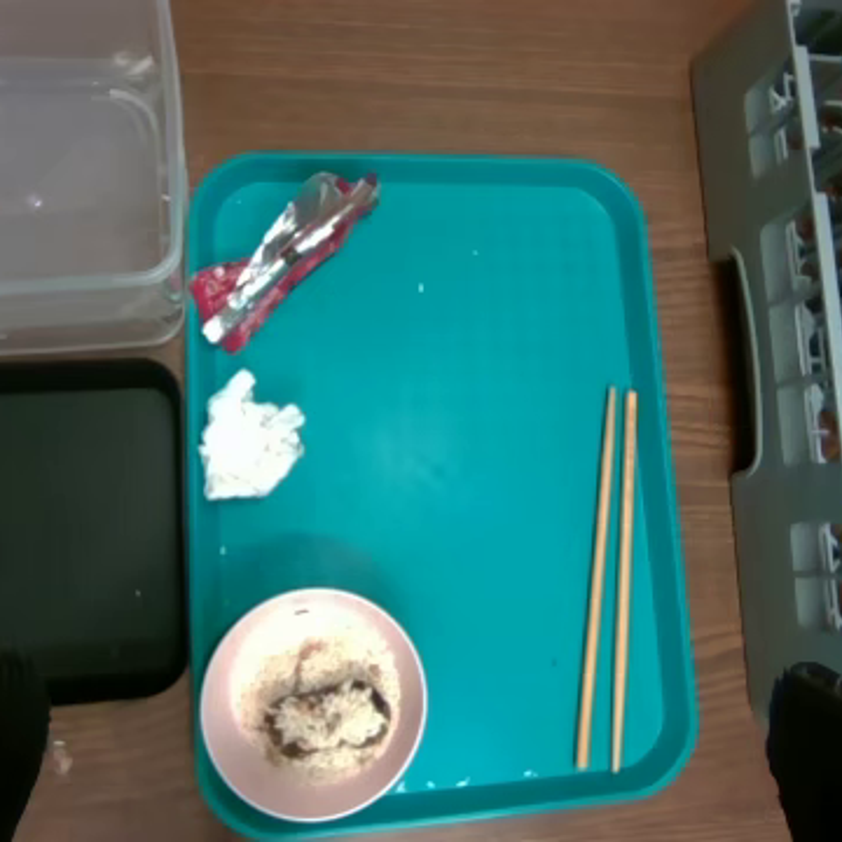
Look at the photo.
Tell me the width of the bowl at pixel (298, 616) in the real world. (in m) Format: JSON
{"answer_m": 0.121}
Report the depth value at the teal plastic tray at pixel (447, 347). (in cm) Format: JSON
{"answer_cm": 49.7}
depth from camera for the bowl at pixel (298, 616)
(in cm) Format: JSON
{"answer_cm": 43.0}
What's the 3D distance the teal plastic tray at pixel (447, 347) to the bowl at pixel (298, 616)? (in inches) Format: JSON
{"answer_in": 7.6}
